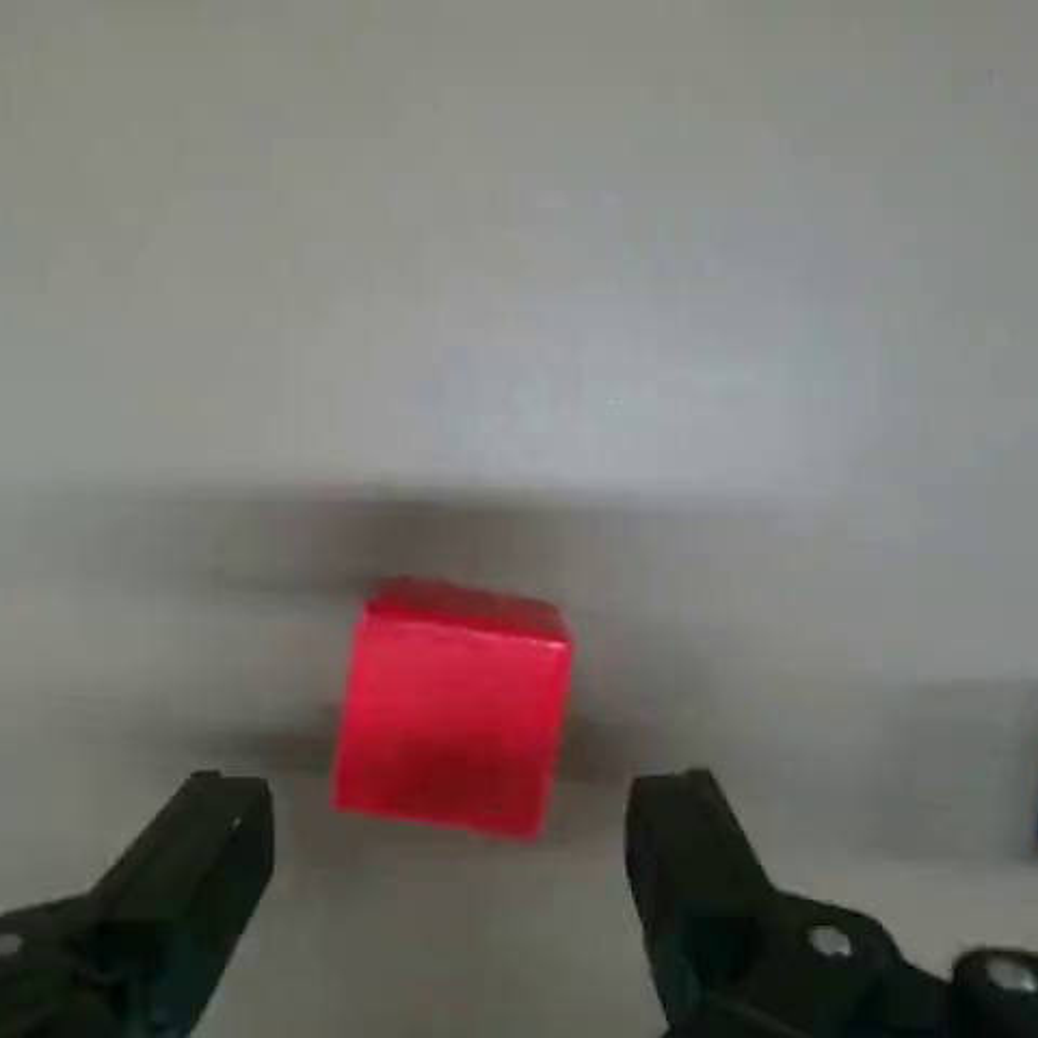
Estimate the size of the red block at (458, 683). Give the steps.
Real size ≈ 5.9 cm
Opposite edges: (434, 823), (474, 591)
Size in pixels = sqrt((474 - 434)^2 + (823 - 591)^2) = 235 px
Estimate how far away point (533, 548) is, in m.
0.23
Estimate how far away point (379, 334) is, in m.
0.23
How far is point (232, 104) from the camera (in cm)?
22.4
